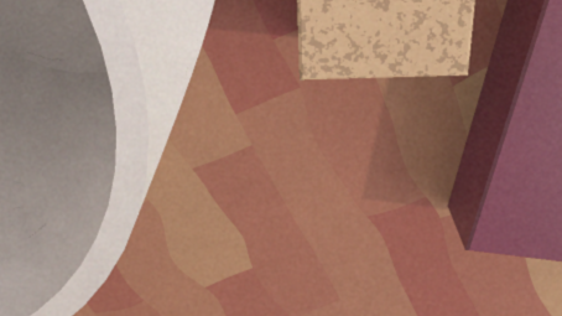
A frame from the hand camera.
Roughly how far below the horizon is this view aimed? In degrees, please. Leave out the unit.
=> 61
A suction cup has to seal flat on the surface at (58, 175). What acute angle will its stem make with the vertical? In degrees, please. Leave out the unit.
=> 89
